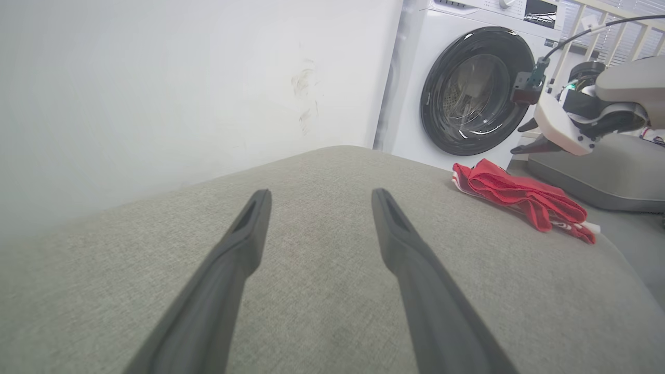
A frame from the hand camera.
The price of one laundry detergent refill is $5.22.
Query: Is it more than 200 mm from the camera to the spot at column 247, row 215? Return a boolean.
Result: false
Query: Tell me which of the white wall at column 155, row 78 and the white front-loading washing machine at column 467, row 88 is more distant from the lens.
Result: white front-loading washing machine
Query: In the actual world, the garment at column 519, row 195 is how far from the white wall at column 155, row 78, in millimeters? Leave out the unit.
Result: 558
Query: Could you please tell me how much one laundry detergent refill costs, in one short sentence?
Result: One laundry detergent refill costs $5.22.
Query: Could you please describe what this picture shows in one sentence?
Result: Two dark gripper fingers extend over a grey fabric-like surface, with a folded red cloth, a white front-loading washing machine and part of another robot arm at the right, and a white wall behind.
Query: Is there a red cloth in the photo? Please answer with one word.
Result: Yes
Query: How far is the garment at column 519, row 195 from where the picture was taken, in millimeters? Leave out the unit.
Result: 321
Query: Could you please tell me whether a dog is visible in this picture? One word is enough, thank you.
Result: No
